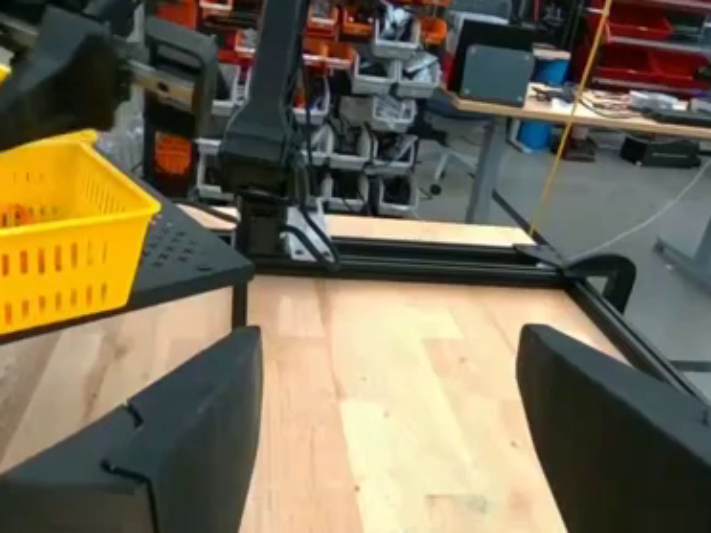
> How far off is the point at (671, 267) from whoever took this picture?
Around 3.0 meters.
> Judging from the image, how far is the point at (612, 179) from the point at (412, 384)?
Around 4.2 meters.
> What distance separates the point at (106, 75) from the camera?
Around 0.3 meters.
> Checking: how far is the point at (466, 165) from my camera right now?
Around 3.7 meters.
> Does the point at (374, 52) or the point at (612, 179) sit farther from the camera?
The point at (612, 179).
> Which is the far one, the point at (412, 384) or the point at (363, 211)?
The point at (363, 211).
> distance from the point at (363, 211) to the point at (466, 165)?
Around 1.5 meters.
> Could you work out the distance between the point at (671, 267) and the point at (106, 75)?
Around 3.2 meters.
